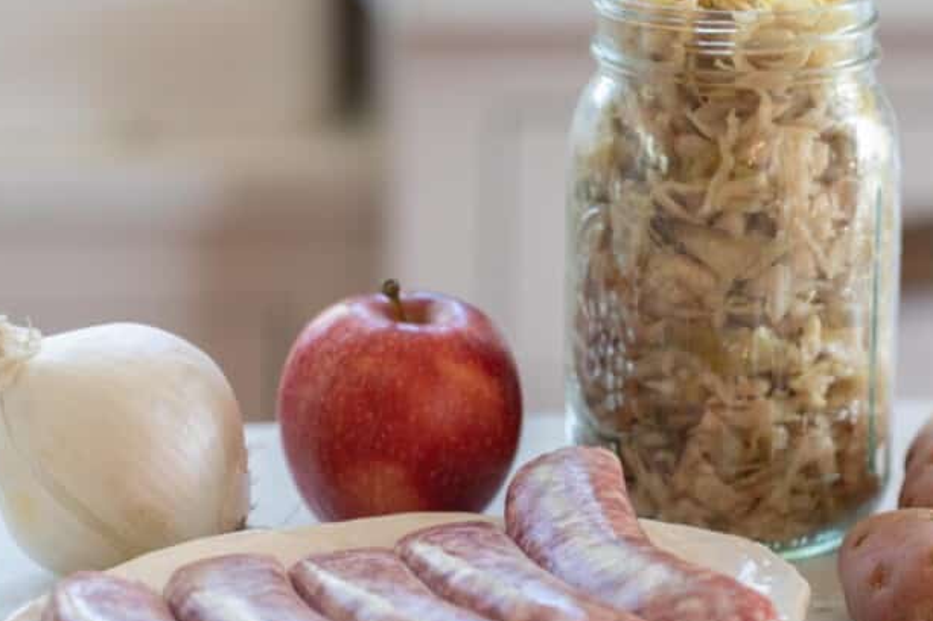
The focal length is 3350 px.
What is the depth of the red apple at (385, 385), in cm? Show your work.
Endpoints: (276, 400), (523, 400)
Actual size: about 7.4 cm
Size in pixels = 523 - 276 = 247 px
Distance from the camera = focal length * actual size / size in pixels = 3350 * 7.4 / 247 = 100.4 cm
